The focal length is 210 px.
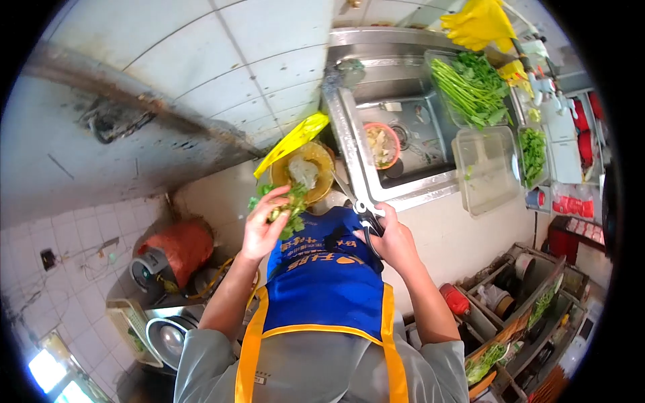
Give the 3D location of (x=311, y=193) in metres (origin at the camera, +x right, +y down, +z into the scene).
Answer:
(0.039, -0.086, 0.995)

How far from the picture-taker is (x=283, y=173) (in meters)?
1.06

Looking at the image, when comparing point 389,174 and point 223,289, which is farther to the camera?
point 389,174

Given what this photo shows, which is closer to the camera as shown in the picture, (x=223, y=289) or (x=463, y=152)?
(x=223, y=289)

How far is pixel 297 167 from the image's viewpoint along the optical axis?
3.193 feet

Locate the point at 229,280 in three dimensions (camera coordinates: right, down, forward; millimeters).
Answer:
(-141, 133, 361)

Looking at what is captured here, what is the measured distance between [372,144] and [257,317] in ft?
2.06

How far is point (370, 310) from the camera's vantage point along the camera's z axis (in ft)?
0.94

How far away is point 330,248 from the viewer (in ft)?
1.63

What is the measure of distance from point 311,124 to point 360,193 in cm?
34.5

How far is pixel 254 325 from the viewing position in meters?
0.26

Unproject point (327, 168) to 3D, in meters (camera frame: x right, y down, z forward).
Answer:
(0.110, -0.200, 0.948)

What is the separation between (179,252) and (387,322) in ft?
3.19

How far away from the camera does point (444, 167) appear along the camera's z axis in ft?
2.32

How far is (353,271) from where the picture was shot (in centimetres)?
37.8

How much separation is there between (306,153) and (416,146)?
49.1 cm

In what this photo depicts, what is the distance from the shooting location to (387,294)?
0.34 metres

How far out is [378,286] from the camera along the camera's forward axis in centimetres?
35.8

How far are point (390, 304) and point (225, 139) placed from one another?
0.74 m

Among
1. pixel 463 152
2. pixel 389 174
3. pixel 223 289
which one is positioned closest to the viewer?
pixel 223 289

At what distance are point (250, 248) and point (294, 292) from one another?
0.11m

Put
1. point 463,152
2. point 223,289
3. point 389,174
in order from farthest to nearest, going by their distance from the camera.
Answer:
point 389,174 > point 463,152 > point 223,289
